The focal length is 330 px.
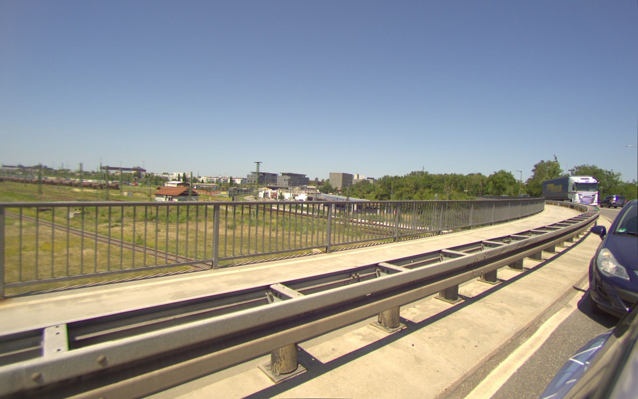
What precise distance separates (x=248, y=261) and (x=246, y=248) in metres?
8.56

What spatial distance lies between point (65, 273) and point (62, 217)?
51.3 meters

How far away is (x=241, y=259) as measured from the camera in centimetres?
4036

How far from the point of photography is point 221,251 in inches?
1727

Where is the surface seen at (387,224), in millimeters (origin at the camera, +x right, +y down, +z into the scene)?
(1726, 657, 7793)

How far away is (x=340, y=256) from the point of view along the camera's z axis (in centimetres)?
4518

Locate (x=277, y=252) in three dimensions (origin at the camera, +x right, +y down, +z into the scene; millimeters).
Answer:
(-5078, 7569, 45596)

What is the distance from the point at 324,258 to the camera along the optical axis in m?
43.2

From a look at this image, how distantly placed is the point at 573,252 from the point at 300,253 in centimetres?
3921

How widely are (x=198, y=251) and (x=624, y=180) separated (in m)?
86.6

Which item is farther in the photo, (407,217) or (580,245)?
(580,245)

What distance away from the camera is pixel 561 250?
804 cm

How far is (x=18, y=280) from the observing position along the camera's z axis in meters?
29.5

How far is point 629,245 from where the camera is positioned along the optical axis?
12.7 ft

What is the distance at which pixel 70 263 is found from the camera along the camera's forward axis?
35077 millimetres

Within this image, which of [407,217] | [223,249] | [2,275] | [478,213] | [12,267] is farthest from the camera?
[223,249]

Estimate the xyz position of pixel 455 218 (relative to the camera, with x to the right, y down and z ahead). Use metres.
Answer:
(4.40, 0.69, 10.32)

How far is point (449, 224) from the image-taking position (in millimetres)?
10018

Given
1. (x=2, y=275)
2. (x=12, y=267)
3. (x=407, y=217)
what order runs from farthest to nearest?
(x=12, y=267) → (x=2, y=275) → (x=407, y=217)

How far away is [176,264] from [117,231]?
90.7 feet

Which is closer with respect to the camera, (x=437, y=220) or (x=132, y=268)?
(x=437, y=220)

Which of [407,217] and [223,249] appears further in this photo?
[223,249]

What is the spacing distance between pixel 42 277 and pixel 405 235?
3595 cm
